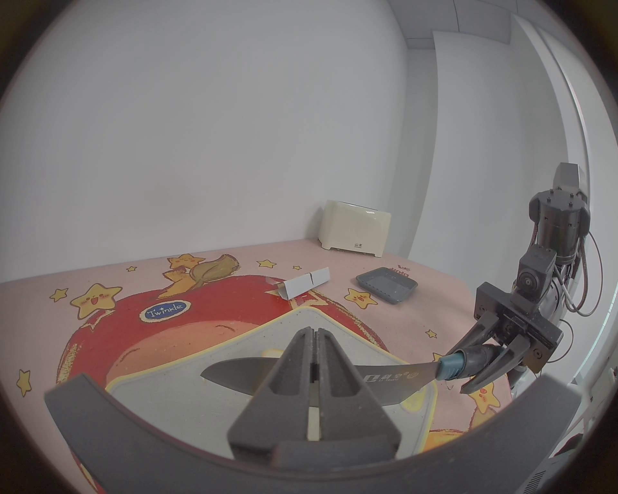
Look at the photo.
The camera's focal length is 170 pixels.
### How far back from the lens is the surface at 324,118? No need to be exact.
0.46 m

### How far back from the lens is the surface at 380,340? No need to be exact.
0.18 m

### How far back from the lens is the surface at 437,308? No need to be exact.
0.27 m

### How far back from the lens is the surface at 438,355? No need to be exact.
0.16 m

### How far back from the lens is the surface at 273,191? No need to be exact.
0.41 m

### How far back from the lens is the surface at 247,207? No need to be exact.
0.37 m

